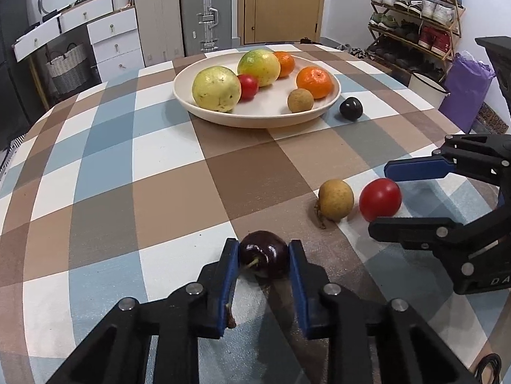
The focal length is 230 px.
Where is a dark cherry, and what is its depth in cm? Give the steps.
Position in the image: (262, 251)
Opposite edges: (263, 230), (263, 274)
Span in the image = 274 - 230 = 44 px
True span ≈ 2.3 cm
Depth = focal length · true span / span in the image = 230 · 2.3 / 44 = 12.0 cm
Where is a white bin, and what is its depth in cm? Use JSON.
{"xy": [431, 91], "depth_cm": 89.7}
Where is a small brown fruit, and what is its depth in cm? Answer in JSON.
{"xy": [301, 100], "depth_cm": 21.0}
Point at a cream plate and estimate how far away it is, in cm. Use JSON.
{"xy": [268, 110], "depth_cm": 23.5}
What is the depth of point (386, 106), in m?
0.27
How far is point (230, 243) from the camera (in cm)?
11.5
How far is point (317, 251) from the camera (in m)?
0.14
